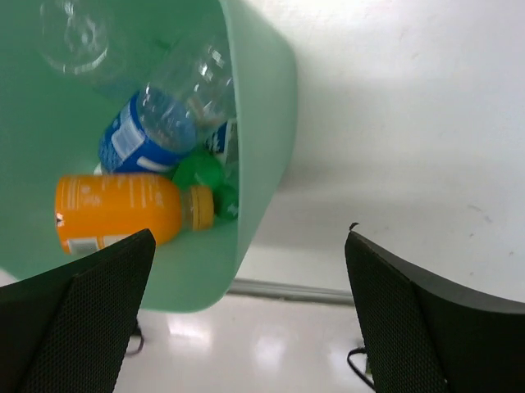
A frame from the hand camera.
From the jaws, how far left or right is the orange bottle at column 116, row 209, in m?
0.106 m left
From the jaws, how far left or right is the blue label, in m?
0.103 m left
From the jaws, how far left or right is the bin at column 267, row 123, in m?
0.008 m right
From the jaws, how far left or right is the green bottle at column 206, row 175, in m?
0.051 m left
